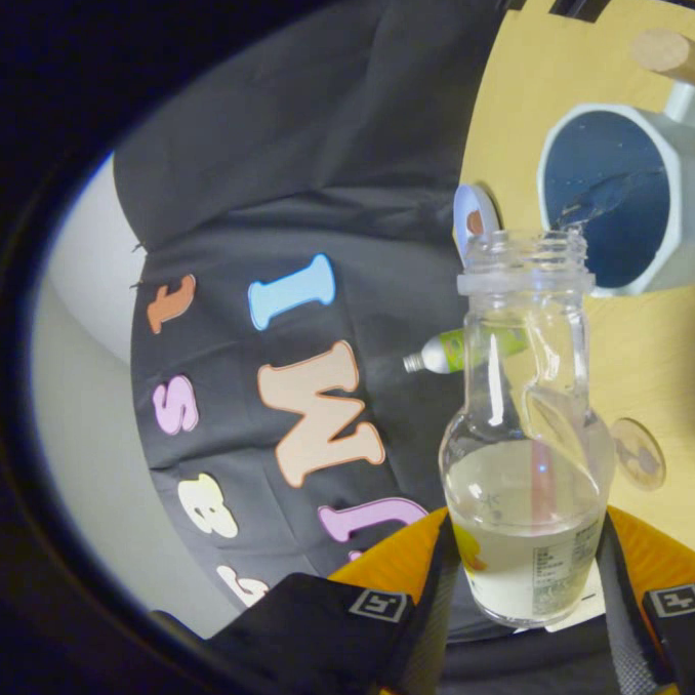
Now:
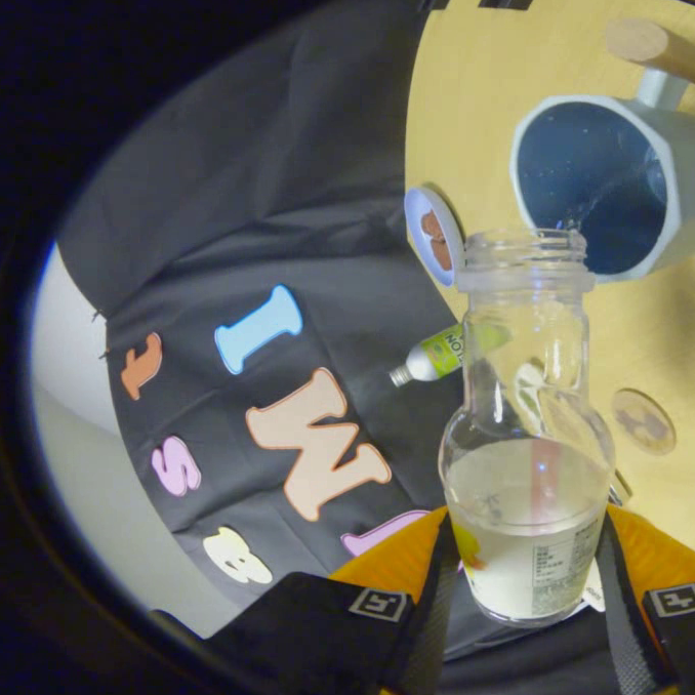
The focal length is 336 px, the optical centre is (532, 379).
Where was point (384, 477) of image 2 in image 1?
[377, 458]
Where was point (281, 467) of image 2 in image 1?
[279, 428]
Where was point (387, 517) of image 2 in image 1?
[371, 498]
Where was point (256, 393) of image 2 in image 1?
[274, 351]
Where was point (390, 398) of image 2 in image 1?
[401, 383]
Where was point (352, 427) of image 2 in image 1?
[358, 404]
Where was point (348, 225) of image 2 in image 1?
[399, 209]
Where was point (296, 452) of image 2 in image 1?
[298, 416]
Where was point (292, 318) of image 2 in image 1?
[326, 288]
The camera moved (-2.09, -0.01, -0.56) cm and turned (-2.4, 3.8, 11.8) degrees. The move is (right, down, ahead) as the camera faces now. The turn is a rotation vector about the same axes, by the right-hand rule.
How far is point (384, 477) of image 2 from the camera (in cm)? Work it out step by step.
Same point in image 1: (377, 458)
Lens distortion: too large to triangulate
Depth ≈ 74.4 cm
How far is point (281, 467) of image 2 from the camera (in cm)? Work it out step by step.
Same point in image 1: (279, 428)
Lens distortion: too large to triangulate
Depth ≈ 67.3 cm
